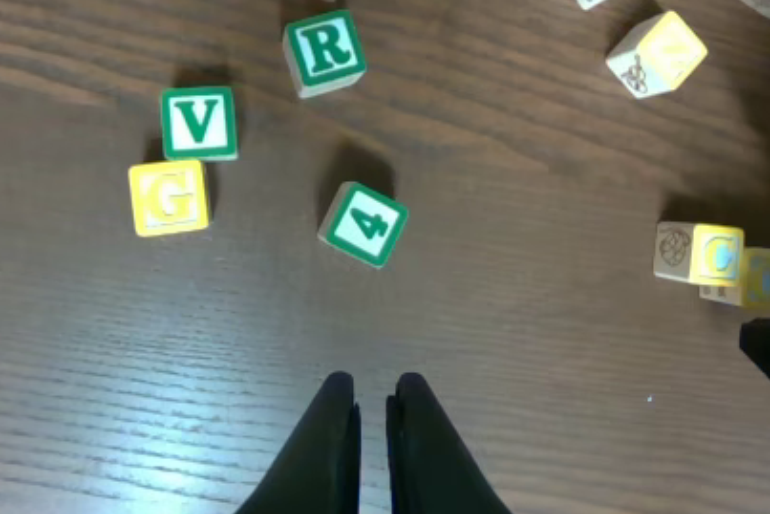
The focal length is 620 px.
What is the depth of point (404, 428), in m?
0.074
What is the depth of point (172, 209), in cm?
26.4
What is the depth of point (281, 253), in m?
0.303
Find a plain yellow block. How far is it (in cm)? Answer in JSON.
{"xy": [167, 184], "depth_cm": 26.4}
